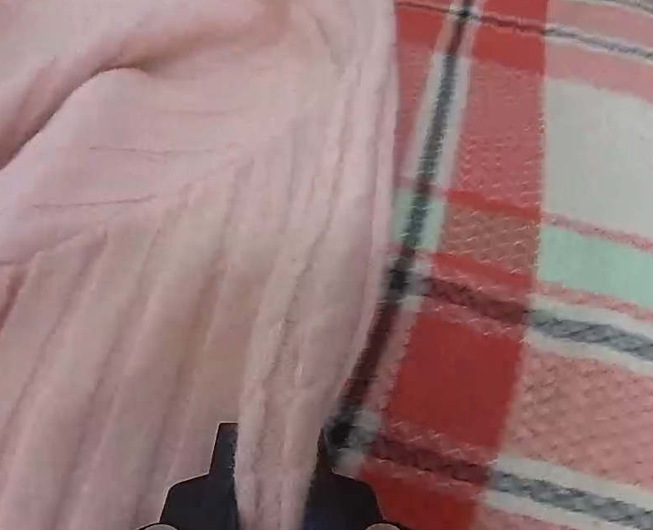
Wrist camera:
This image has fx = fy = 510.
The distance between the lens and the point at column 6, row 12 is 26 cm.
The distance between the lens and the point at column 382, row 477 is 13 cm.
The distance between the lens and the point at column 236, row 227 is 15 cm.
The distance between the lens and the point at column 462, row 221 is 17 cm.
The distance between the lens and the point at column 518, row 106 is 20 cm.
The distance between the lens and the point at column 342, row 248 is 14 cm.
